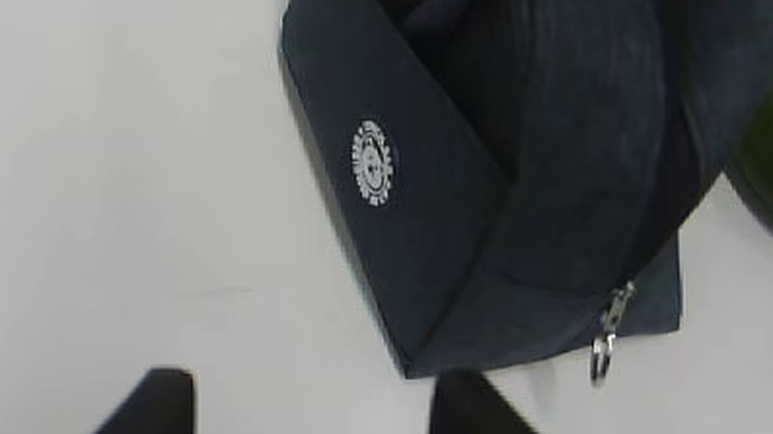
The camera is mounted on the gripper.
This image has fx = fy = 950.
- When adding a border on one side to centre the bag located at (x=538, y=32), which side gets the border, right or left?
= right
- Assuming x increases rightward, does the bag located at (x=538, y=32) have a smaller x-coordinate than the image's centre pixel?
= no
